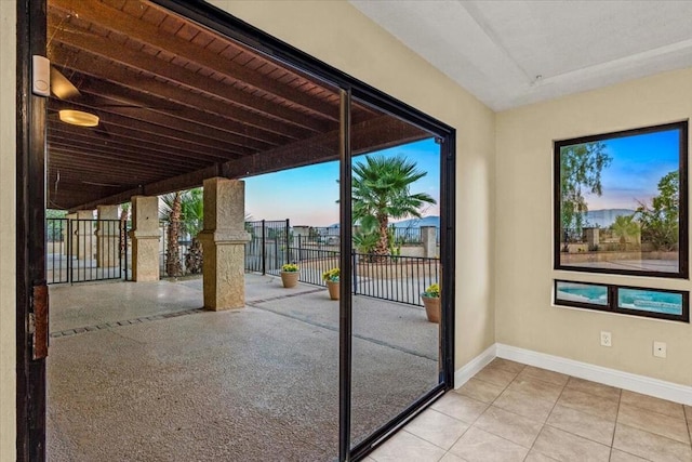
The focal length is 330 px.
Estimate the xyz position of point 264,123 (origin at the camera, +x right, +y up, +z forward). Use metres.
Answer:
(-0.63, 0.83, 2.60)

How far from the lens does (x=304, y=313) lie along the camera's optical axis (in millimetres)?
3350

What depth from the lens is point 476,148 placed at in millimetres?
3146

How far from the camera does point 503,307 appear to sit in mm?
3490

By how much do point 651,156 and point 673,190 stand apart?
32cm

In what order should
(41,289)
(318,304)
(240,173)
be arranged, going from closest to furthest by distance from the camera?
(41,289)
(240,173)
(318,304)

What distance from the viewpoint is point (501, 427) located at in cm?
225

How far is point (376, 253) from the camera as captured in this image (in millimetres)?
2926

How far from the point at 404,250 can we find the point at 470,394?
4.24 ft

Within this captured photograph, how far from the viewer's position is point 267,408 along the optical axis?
2330 millimetres

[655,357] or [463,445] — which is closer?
[463,445]

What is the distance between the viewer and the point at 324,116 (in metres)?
2.29

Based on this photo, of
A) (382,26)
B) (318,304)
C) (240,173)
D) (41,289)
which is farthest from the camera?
(318,304)

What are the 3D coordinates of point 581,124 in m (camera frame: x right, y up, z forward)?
(2.12, 0.95, 3.02)

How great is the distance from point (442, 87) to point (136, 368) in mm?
3029

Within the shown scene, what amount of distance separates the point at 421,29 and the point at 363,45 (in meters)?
0.43

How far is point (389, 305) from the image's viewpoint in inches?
144

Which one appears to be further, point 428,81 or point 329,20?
point 428,81

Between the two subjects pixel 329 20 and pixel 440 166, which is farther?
pixel 440 166

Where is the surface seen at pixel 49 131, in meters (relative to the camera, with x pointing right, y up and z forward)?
(-0.89, 0.30, 1.00)

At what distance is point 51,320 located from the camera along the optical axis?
1.21m

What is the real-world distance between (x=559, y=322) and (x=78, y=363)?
368 centimetres

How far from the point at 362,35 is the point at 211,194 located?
4.46 feet
